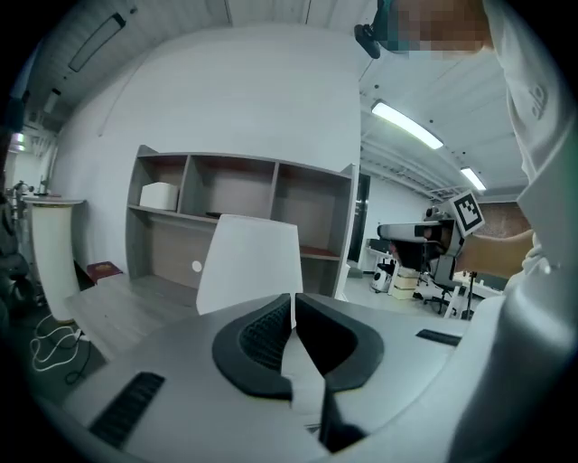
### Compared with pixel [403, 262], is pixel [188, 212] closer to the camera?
Nope.

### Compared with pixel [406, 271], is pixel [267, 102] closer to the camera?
Yep.

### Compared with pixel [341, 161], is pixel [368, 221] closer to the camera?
Nope.

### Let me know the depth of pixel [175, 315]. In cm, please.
32.4 cm.

